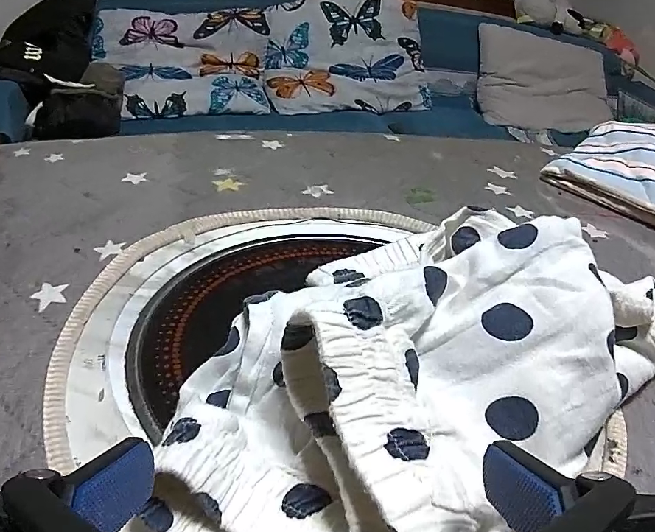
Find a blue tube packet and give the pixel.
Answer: Not in the image.
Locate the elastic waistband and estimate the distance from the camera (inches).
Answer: (359, 344), 8.0 inches
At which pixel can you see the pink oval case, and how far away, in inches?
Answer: Not found.
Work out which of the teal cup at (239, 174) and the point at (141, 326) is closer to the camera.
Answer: No teal cup visible.
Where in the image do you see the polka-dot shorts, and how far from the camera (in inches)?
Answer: (411, 362), 8.7 inches
